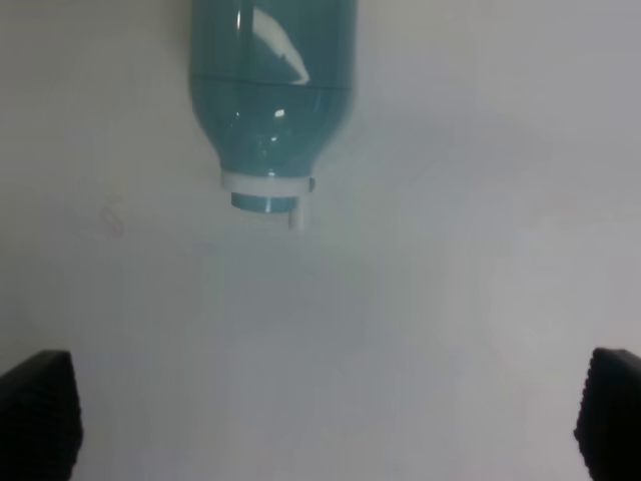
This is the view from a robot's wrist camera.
**Looking at this photo, what's the depth of the sharpener seen at (272, 90)? [m]**
0.207 m

**How far does the camera sit from the spot at (273, 140)? [m]**
0.217 m

**Let me check the distance from the spot at (191, 259) to the sharpener seen at (272, 90). [m]**
0.136 m

**Please report the distance between the lens and the spot at (365, 40). [m]**
0.290 m

**Need depth of the spot at (490, 207) from the camera. [m]**
0.304 m

